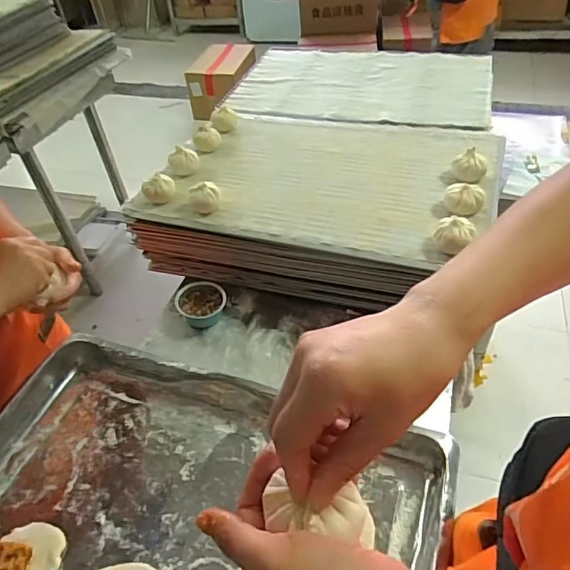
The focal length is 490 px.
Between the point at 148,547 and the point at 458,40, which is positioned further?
the point at 458,40

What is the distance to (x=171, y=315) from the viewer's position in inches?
32.58

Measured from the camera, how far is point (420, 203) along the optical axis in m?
0.785

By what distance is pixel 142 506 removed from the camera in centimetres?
60.2

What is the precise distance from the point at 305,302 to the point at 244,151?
0.324 meters

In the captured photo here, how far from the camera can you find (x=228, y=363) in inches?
30.05

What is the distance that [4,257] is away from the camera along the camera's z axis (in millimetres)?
547

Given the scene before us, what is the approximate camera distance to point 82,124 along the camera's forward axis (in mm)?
2045

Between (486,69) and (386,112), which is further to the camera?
(486,69)

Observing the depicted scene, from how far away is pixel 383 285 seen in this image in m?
0.752

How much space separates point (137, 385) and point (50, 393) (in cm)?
12.8

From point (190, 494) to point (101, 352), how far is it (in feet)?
0.865

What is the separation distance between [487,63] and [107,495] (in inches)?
46.68

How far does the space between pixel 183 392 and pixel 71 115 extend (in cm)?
115.2

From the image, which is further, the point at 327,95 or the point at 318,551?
the point at 327,95

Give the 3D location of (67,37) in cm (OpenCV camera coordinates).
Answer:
(-68.7, -78.2, 154.1)

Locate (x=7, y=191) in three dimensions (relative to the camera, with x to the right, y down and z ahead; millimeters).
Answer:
(-1088, -366, 1917)

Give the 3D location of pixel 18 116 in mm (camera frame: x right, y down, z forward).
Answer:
(-726, -458, 1330)

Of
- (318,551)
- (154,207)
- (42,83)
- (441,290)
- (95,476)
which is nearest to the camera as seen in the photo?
(318,551)

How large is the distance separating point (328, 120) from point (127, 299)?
1257mm

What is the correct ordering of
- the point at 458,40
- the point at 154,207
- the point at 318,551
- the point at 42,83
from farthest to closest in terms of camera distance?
the point at 458,40
the point at 42,83
the point at 154,207
the point at 318,551

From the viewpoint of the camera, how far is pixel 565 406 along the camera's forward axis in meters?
1.403

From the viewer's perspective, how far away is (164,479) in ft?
2.051
